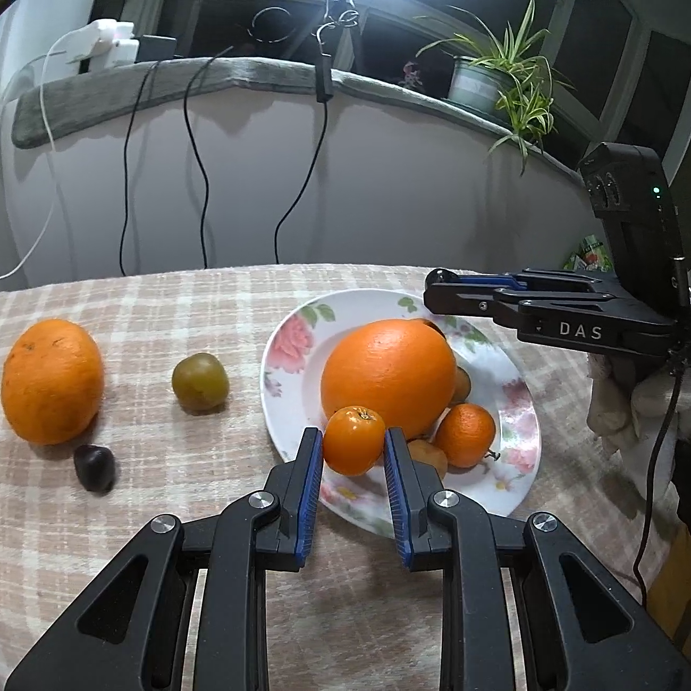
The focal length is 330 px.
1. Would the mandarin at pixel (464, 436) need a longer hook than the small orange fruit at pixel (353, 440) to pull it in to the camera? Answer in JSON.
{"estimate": "yes"}
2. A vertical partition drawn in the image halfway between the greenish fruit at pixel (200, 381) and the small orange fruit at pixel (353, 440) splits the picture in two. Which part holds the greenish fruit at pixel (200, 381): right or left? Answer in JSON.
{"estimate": "left"}
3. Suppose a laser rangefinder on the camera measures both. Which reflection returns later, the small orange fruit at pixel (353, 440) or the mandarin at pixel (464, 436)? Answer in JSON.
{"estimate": "the mandarin"}
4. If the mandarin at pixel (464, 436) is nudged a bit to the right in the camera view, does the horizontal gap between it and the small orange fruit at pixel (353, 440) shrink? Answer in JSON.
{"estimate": "no"}
